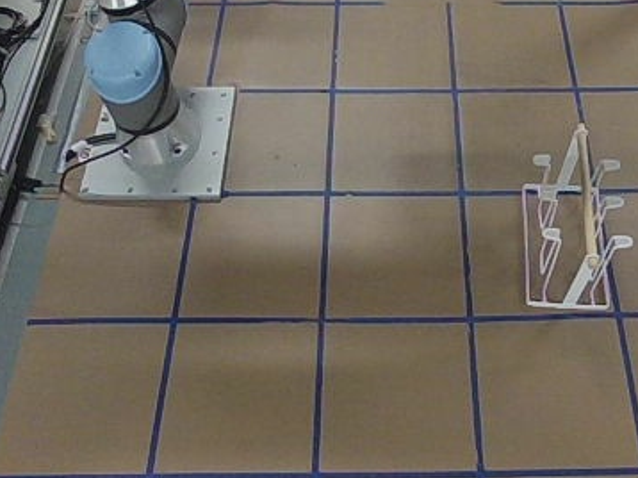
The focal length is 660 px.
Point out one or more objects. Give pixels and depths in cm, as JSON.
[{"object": "white wire cup rack", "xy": [567, 250], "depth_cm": 111.8}]
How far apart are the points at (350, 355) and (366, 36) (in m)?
0.69
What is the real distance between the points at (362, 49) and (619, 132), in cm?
53.6
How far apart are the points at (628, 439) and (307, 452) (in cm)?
47.1
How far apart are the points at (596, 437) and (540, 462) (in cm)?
9.2
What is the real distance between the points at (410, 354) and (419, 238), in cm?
20.7
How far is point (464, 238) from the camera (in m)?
1.13
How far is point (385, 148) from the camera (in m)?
1.23
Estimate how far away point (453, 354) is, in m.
1.03
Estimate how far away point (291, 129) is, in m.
1.26
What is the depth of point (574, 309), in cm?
106.4
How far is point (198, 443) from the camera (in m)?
0.97
